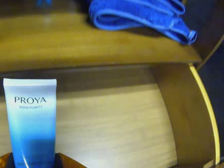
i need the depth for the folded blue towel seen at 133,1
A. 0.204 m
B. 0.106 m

A

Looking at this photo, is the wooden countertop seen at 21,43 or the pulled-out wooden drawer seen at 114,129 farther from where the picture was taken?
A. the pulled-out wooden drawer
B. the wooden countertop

A

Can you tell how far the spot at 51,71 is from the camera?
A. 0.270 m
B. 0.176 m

B

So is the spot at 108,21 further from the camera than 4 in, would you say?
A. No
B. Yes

B

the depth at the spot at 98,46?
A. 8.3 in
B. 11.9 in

A

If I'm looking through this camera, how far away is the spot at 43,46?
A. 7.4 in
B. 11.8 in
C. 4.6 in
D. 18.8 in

A

